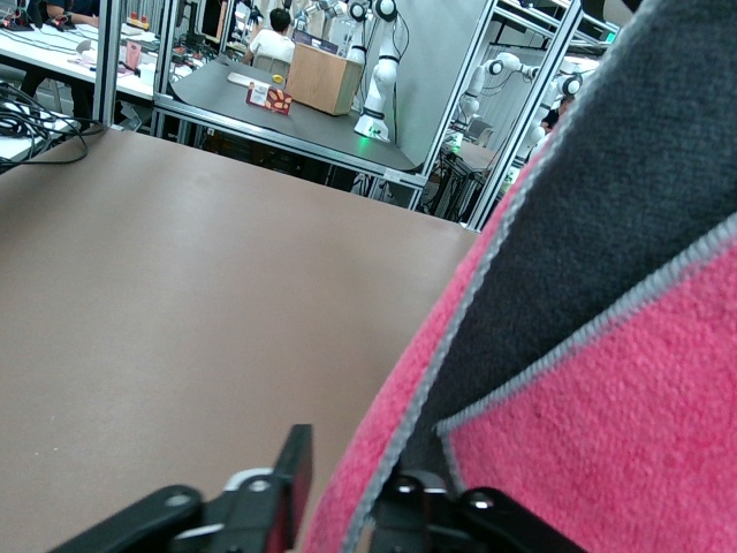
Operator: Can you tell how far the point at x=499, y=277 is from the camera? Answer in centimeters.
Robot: Approximately 14.6 cm
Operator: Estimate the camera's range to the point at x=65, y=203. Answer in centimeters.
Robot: Approximately 78.7 cm
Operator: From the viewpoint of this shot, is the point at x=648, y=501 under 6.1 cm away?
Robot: No
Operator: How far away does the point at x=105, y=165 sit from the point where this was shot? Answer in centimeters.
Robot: Approximately 99.5 cm
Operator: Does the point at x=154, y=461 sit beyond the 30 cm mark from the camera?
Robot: Yes
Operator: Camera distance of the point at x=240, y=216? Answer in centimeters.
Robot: Approximately 99.2 cm
